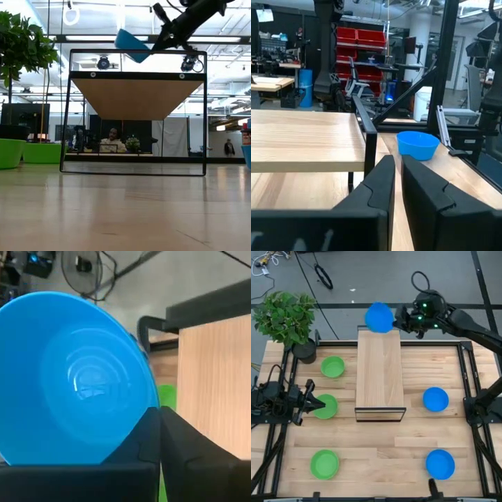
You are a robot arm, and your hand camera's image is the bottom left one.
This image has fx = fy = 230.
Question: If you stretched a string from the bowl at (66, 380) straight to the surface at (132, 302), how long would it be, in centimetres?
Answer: 208.6

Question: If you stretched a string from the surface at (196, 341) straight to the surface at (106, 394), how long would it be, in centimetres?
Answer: 18.8

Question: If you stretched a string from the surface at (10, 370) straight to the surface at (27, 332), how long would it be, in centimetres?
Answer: 3.0

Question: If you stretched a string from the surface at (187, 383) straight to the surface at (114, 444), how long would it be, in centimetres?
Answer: 18.4

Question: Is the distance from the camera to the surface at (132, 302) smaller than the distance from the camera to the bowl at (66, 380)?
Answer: No

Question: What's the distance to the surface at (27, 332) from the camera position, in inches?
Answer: 5.7

